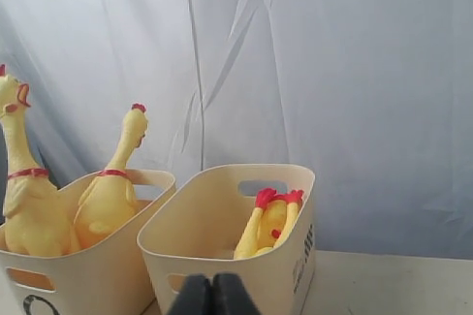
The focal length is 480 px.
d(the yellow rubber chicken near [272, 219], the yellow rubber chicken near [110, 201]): 22.0 cm
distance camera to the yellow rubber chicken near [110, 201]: 64.8 cm
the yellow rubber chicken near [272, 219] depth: 62.7 cm
